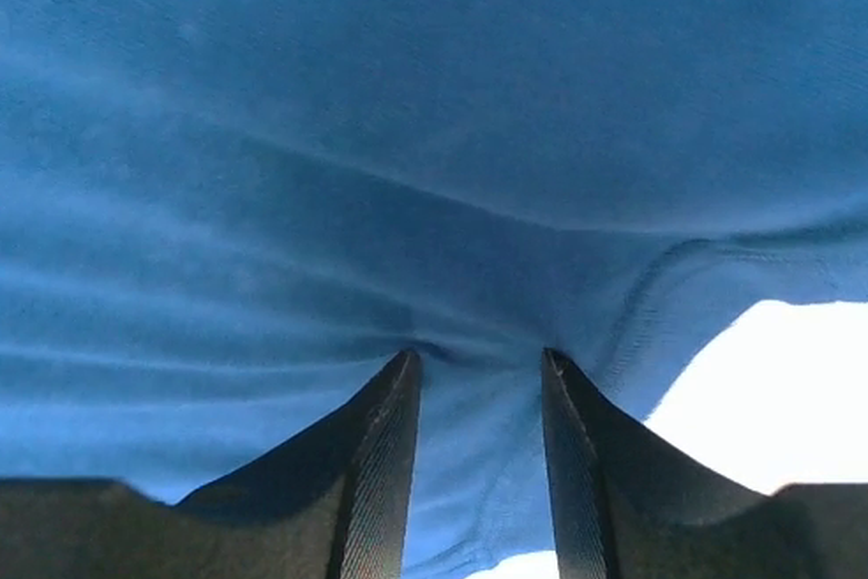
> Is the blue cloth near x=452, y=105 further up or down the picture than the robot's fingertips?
up
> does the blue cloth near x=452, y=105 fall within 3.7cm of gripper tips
no
